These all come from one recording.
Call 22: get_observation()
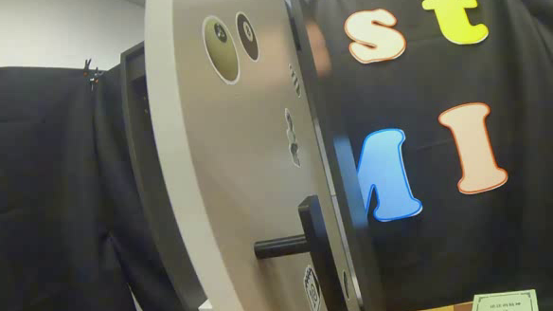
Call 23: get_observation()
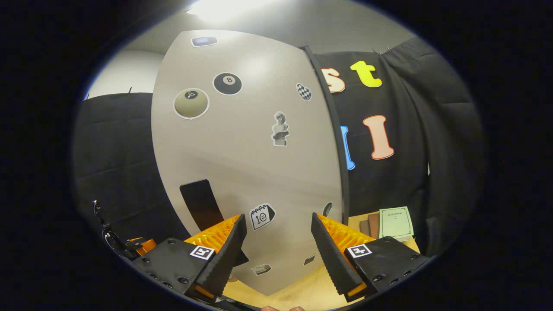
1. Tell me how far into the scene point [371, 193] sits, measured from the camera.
around 0.735 meters
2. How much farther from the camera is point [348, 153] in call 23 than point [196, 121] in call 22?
0.640 meters
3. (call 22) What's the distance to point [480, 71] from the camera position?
around 0.789 meters
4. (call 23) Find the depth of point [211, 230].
around 0.101 meters
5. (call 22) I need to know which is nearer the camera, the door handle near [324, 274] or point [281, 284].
the door handle near [324, 274]
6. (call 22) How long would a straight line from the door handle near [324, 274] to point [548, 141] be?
around 0.956 meters
